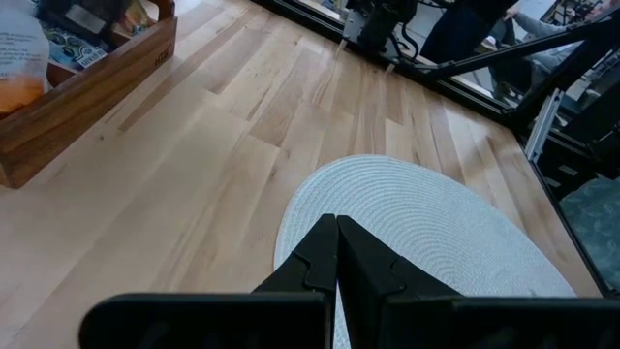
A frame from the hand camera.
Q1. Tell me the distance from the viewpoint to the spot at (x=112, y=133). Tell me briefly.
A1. The spot at (x=112, y=133) has a depth from the camera of 27.3 cm.

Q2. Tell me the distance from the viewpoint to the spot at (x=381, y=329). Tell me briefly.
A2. The spot at (x=381, y=329) has a depth from the camera of 6.1 cm.

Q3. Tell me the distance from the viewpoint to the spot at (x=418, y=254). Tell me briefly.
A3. The spot at (x=418, y=254) has a depth from the camera of 31.6 cm.

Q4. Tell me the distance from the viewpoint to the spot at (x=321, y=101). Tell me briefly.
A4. The spot at (x=321, y=101) has a depth from the camera of 44.8 cm.

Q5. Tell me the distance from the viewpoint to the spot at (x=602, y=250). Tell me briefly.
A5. The spot at (x=602, y=250) has a depth from the camera of 198.0 cm.

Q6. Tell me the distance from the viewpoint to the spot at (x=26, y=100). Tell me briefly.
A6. The spot at (x=26, y=100) has a depth from the camera of 20.4 cm.

